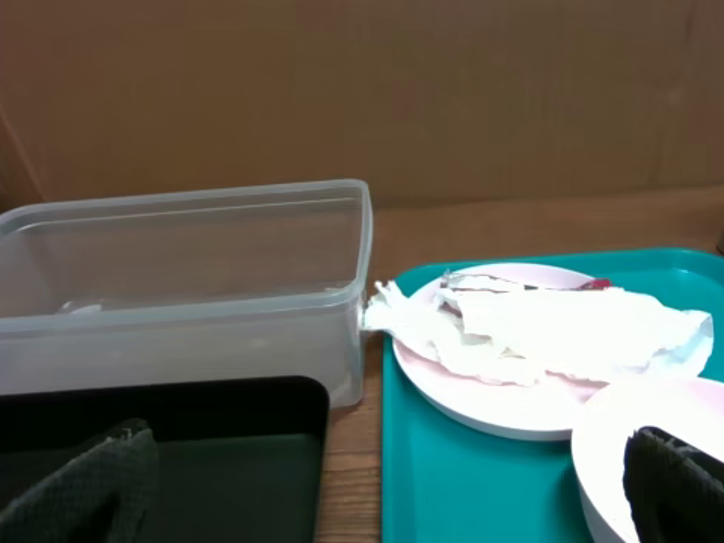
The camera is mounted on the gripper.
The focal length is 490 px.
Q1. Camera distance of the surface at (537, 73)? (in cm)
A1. I'd say 52.6 cm.

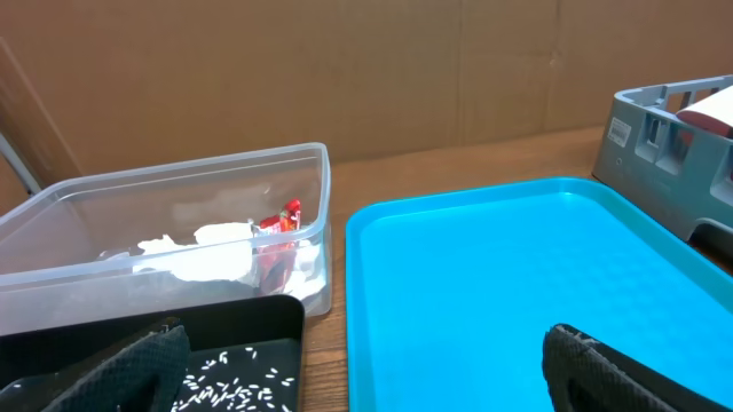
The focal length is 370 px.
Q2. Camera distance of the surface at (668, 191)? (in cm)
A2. I'd say 36.7 cm.

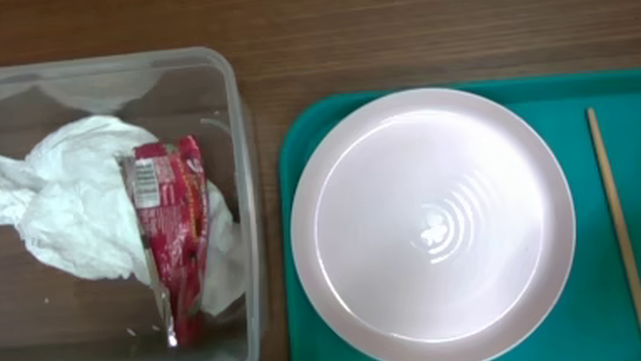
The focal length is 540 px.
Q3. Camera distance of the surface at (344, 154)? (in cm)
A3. I'd say 37.7 cm.

